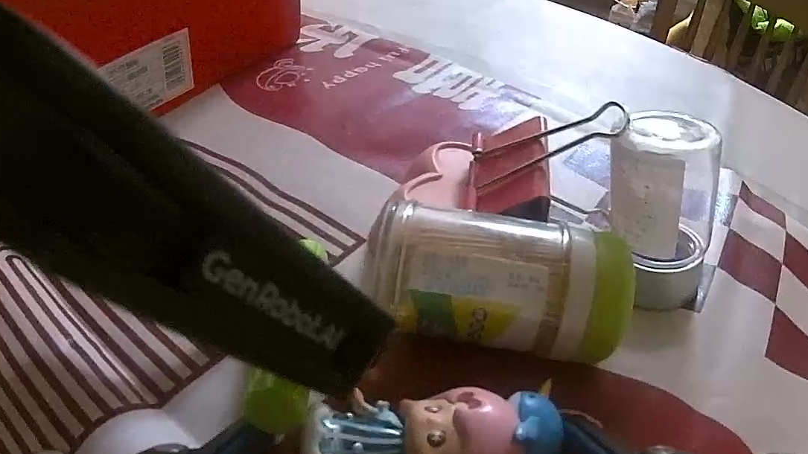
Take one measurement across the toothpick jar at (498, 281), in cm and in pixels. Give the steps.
True size ≈ 4.1 cm
Edge pixels: (484, 346), (512, 218)
Apparent size = √((512 - 484)² + (346 - 218)²) = 131 px
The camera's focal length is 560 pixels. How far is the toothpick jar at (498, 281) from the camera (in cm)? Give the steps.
Depth = focal length × true size / apparent size = 560 × 4.1 / 131 = 17.5 cm
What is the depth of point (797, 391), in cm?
18.3
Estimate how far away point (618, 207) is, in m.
0.186
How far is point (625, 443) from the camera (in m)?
0.163
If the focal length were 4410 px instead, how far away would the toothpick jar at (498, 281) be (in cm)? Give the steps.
Depth = focal length × true size / apparent size = 4410 × 4.1 / 131 = 138.0 cm
